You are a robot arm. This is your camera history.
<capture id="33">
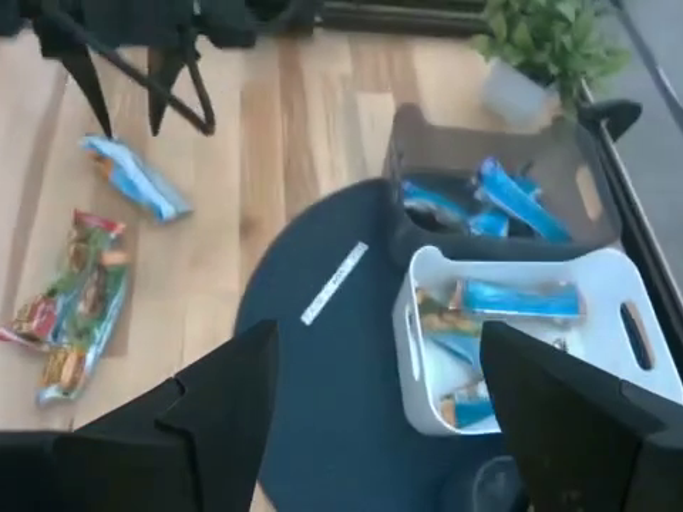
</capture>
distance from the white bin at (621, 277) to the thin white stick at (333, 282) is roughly 24.3 centimetres
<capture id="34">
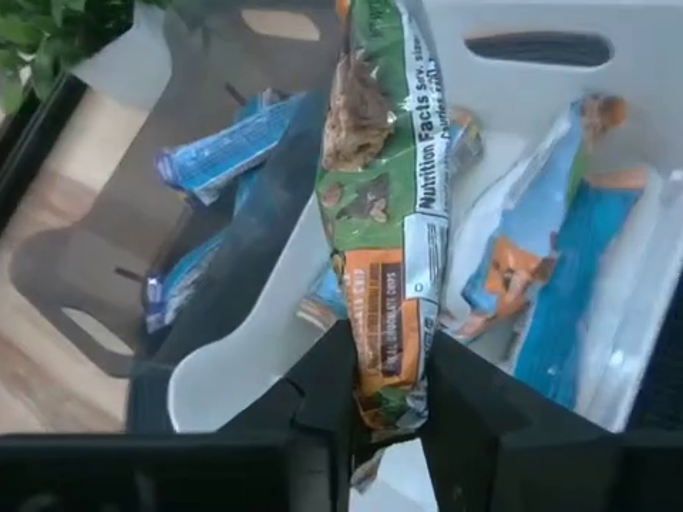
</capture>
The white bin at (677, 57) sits 15.0 centimetres from the camera.
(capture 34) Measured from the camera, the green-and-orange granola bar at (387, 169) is 8.8 centimetres away.
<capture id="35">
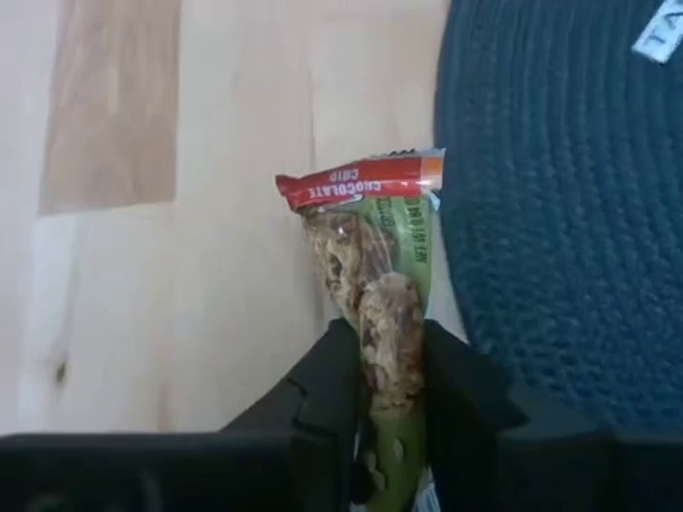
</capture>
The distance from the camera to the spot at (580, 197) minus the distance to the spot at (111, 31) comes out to -3.7 centimetres.
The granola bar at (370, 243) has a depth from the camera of 10.1 centimetres.
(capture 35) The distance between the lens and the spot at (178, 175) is 14.2 centimetres.
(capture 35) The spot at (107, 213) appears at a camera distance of 14.1 centimetres.
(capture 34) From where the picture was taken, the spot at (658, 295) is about 11.9 centimetres away.
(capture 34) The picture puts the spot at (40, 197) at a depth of 41.8 centimetres.
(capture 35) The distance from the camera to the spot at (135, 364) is 12.8 centimetres.
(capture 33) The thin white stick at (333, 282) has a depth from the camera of 41.9 centimetres.
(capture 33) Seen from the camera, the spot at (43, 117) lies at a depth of 45.2 centimetres.
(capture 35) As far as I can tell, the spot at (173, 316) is 13.0 centimetres from the camera.
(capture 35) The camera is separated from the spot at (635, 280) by 11.5 centimetres.
